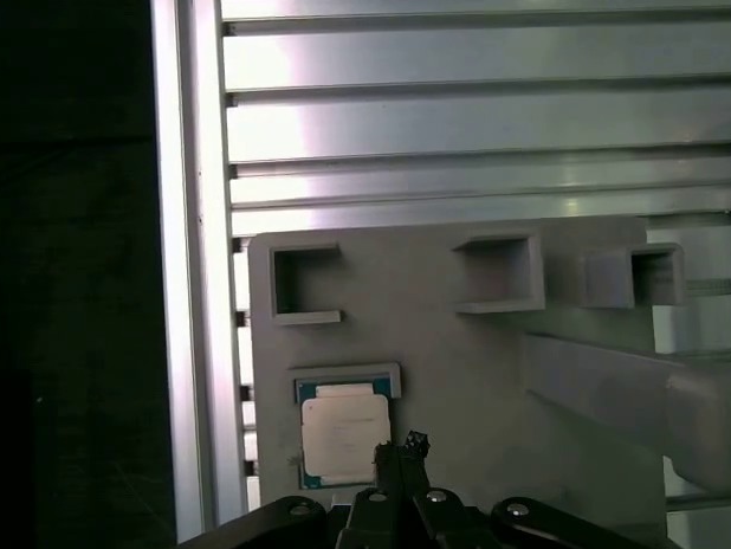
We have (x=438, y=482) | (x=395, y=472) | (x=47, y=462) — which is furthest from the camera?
(x=47, y=462)

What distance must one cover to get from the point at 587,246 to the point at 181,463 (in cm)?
24.8

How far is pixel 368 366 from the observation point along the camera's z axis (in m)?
0.237

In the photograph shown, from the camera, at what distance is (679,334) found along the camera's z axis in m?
0.262

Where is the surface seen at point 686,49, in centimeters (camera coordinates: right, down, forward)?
(18.5, -13.0, 26.8)

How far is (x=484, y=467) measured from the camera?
0.811ft

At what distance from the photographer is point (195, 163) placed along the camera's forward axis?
0.843ft

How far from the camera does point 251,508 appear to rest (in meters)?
0.247

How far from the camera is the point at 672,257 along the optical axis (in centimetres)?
21.8

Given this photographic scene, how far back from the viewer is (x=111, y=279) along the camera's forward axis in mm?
1069

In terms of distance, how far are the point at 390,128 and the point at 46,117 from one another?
3.761ft

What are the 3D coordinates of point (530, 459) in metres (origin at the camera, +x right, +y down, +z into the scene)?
(0.089, 0.099, 0.248)

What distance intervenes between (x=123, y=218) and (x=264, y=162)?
961 mm

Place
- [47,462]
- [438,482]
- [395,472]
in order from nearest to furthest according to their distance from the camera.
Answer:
[395,472], [438,482], [47,462]

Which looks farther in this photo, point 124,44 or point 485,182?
point 124,44

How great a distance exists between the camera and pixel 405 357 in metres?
0.248

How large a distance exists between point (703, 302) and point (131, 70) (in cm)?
120.8

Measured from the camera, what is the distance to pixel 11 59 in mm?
1083

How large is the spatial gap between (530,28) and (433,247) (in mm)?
139

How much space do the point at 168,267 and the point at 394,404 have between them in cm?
14.1

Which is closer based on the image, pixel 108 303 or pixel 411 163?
pixel 411 163

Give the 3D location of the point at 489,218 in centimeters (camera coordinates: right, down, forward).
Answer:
(6.9, -3.1, 26.1)

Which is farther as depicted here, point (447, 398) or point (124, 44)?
point (124, 44)
